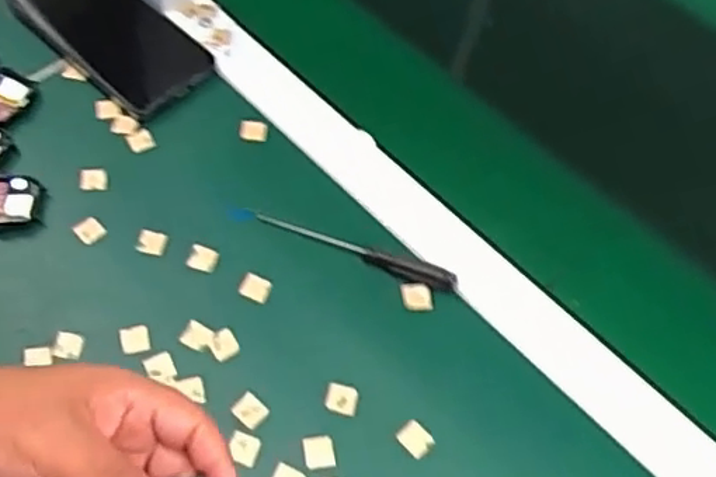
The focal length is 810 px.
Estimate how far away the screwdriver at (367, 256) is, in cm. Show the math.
Opposite edges: (234, 218), (457, 284)
Real size across the line of sight ≈ 14.9 cm
Size in the image = √((457 − 234)² + (284 − 218)²) = 233 px
Depth = focal length × real size / size in the image = 810 × 14.9 / 233 = 51.8 cm
